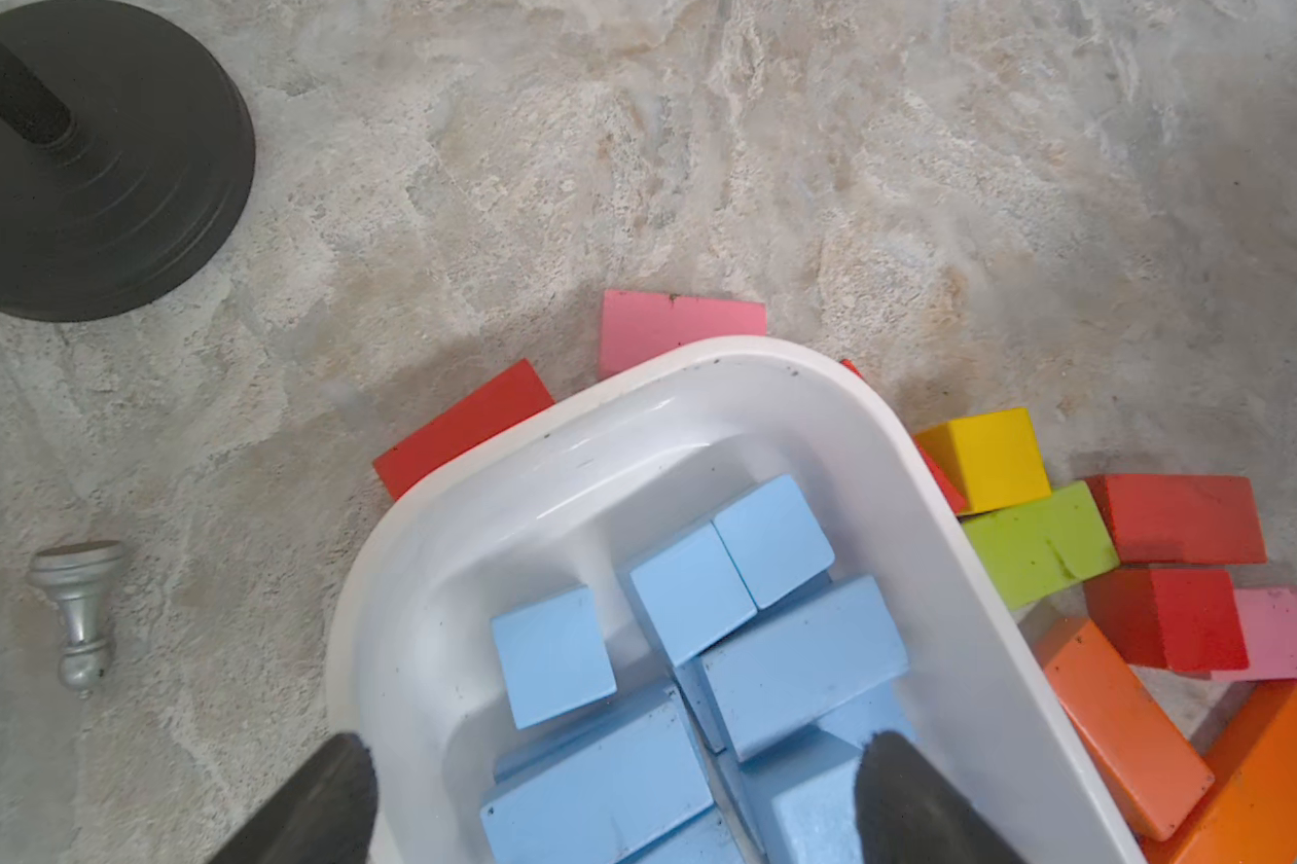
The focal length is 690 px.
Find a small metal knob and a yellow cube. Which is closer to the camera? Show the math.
Small metal knob: pixel (75, 572), depth ≈ 19.3 cm
Yellow cube: pixel (980, 447), depth ≈ 23.2 cm
Depths: 19.3 < 23.2
Closer to the camera: small metal knob
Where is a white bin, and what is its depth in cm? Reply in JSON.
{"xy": [576, 491], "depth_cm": 23.3}
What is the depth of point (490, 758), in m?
0.210
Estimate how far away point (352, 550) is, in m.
0.223
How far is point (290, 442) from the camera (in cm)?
22.9
